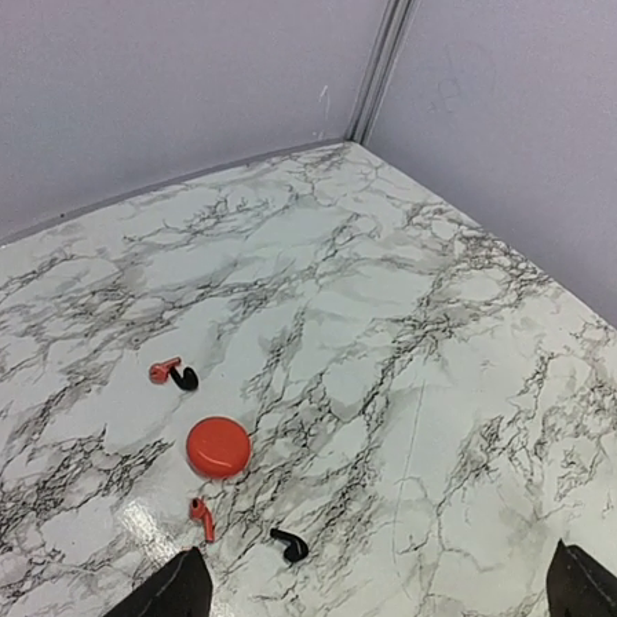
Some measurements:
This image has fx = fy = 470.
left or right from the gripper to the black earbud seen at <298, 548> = left
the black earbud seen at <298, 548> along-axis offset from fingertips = 6 in
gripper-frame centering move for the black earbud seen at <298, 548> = left 2 in and down 7 in
